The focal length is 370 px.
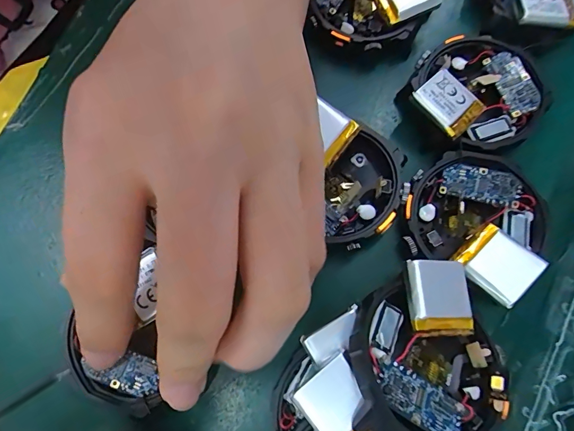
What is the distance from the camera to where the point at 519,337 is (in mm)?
124

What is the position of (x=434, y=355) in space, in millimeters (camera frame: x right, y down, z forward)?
(47, 45, 119)

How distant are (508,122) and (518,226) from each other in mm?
42

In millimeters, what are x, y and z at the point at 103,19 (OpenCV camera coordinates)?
(-82, -88, 166)

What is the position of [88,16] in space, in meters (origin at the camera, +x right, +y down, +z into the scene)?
(-0.089, -0.089, 0.167)

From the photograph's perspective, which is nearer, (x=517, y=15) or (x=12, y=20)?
(x=517, y=15)

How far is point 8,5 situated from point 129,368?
0.925 ft

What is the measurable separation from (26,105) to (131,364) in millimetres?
116

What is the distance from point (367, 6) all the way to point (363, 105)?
0.145 feet

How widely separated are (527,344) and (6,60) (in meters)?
0.357

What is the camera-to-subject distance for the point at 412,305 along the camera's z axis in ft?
0.371

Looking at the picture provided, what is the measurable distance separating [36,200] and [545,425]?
0.660 ft

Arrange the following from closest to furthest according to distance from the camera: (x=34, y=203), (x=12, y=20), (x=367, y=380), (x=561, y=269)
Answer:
1. (x=367, y=380)
2. (x=561, y=269)
3. (x=34, y=203)
4. (x=12, y=20)

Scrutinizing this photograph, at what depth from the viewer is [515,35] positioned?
0.148 metres

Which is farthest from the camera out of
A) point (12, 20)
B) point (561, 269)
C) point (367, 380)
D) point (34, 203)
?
point (12, 20)

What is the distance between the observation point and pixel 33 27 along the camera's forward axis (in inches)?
10.72

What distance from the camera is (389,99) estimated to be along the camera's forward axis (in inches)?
6.08

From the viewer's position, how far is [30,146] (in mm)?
153

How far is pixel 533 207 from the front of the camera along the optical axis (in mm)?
132

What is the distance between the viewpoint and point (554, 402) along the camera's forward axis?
0.394 ft

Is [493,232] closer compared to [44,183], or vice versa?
[493,232]

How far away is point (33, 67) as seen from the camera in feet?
0.526
